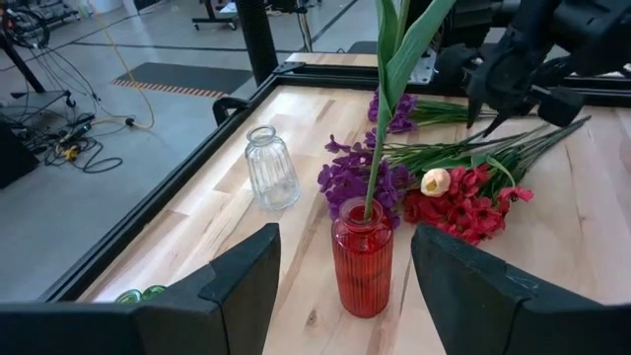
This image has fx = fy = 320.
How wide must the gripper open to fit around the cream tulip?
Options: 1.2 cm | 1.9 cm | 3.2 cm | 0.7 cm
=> 3.2 cm
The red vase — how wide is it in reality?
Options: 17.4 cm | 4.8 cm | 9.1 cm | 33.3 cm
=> 4.8 cm
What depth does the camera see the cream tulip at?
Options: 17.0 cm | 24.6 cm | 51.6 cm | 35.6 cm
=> 35.6 cm
